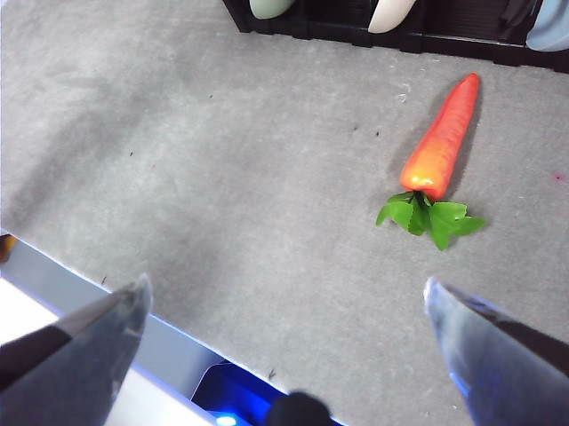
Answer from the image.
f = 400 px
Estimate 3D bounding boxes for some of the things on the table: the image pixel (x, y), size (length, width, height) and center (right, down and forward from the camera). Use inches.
- orange toy carrot: [426, 176], [6.7, 2.8, 1.9], [5.9, -2.0, 13.4] in

